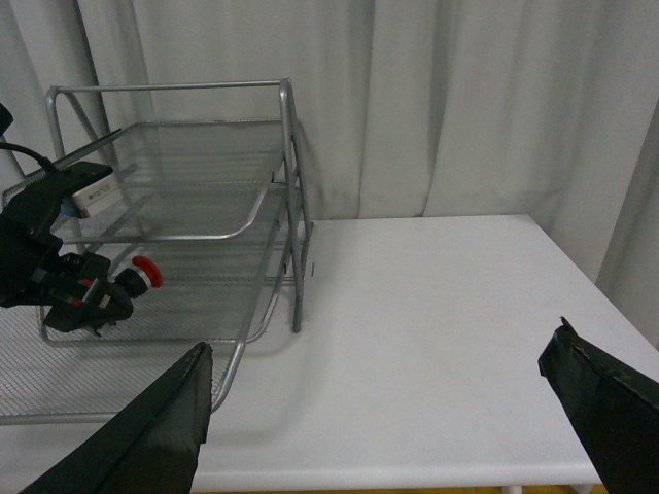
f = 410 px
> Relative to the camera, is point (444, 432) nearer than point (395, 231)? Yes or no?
yes
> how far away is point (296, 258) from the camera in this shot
51.9 cm
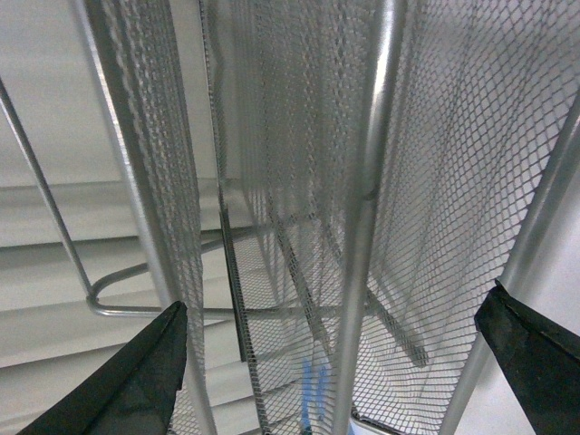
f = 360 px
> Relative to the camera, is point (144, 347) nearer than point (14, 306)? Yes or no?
yes
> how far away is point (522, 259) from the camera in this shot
12.1 cm
